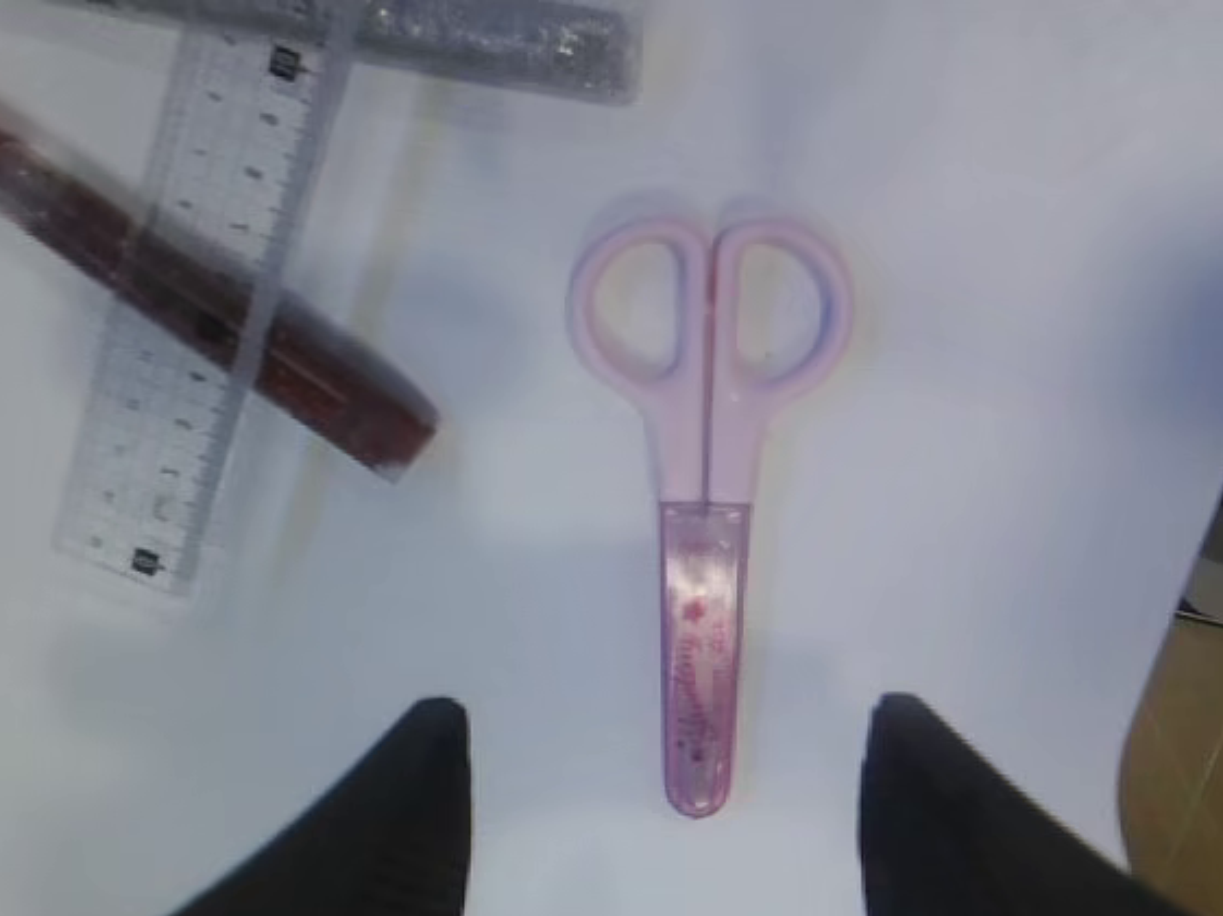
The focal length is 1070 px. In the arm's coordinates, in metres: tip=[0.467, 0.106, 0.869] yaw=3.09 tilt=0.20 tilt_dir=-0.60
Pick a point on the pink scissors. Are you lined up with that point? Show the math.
Pink scissors: pixel (705, 513)
Where the gripper would land: (739, 524)
Offset right in the image ≈ -0.006 m
Offset up in the image ≈ 0.003 m
Image right, in the arm's axes = (cos(yaw), sin(yaw)) = (cos(3.09), sin(3.09)) = (-0.999, 0.052)
Image up, in the arm's axes = (-sin(yaw), cos(yaw)) = (-0.052, -0.999)
Move = offset right * image right + offset up * image up = -0.006 * (-0.999, 0.052) + 0.003 * (-0.052, -0.999) = (0.006, -0.003) m
Target = tip + move = (0.467, 0.106) + (0.006, -0.003) = (0.473, 0.103) m
Length of the move = sqrt(0.006^2 + (-0.003)^2) = 0.007 m
Lined up (within 0.02 m)? 0.007 < 0.02, so yes
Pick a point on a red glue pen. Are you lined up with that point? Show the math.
Red glue pen: pixel (184, 295)
Where the gripper would land: (739, 524)
Offset right in the image ≈ -0.108 m
Offset up in the image ≈ 0.043 m
Image right, in the arm's axes = (cos(yaw), sin(yaw)) = (cos(3.09), sin(3.09)) = (-0.999, 0.052)
Image up, in the arm's axes = (-sin(yaw), cos(yaw)) = (-0.052, -0.999)
Move = offset right * image right + offset up * image up = -0.108 * (-0.999, 0.052) + 0.043 * (-0.052, -0.999) = (0.106, -0.049) m
Target = tip + move = (0.467, 0.106) + (0.106, -0.049) = (0.573, 0.057) m
Length of the move = sqrt(0.106^2 + (-0.049)^2) = 0.117 m
Lined up (within 0.02 m)? 0.117 >= 0.02, so no
